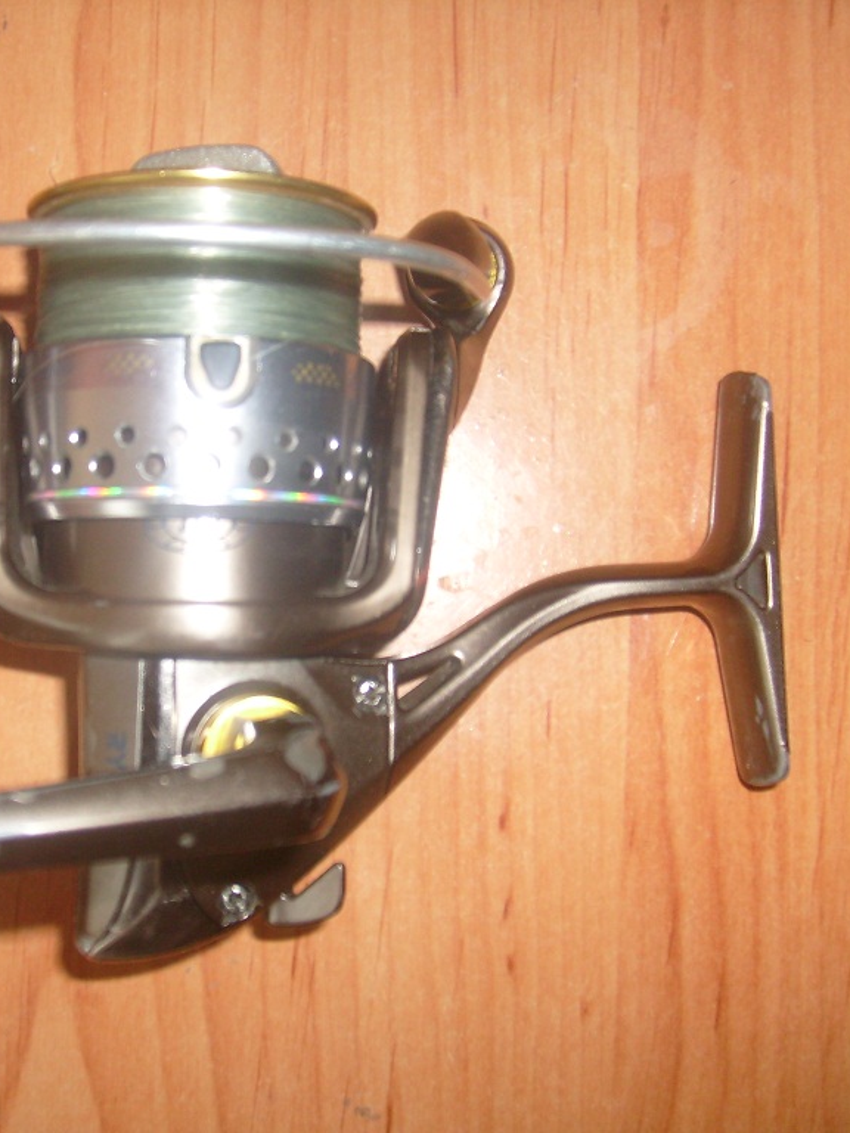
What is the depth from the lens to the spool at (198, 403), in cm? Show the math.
Edges: (195, 146), (195, 604)
Real size across the view ≈ 6.6 cm
Size in the image = 604 − 146 = 458 px
Focal length ≈ 1530 px
Depth = focal length × real size / size in the image = 1530 × 6.6 / 458 = 22.0 cm
